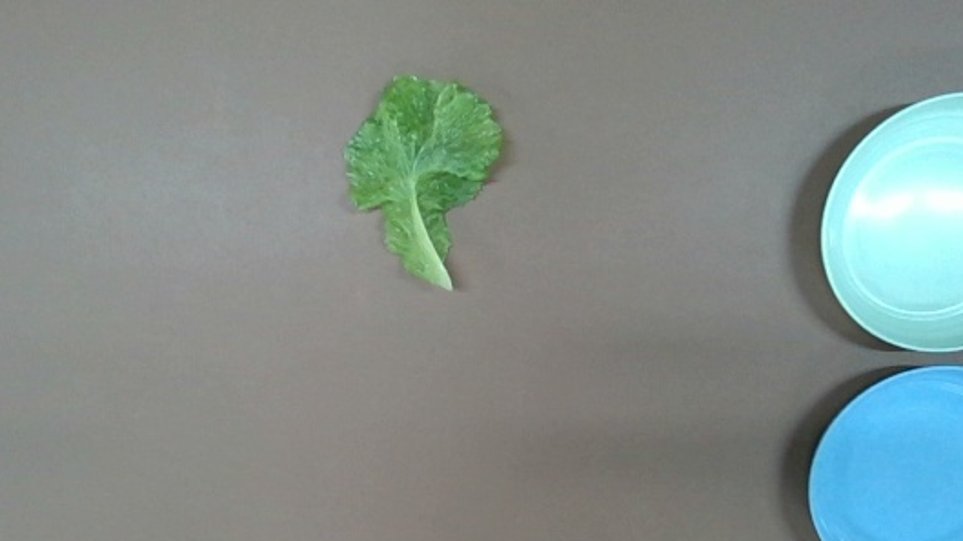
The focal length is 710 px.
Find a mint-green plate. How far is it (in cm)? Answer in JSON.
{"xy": [914, 201], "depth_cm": 55.7}
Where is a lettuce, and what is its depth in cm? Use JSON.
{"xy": [425, 153], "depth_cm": 57.2}
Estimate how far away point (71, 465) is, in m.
0.648
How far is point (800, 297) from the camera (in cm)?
58.6
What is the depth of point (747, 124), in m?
0.565
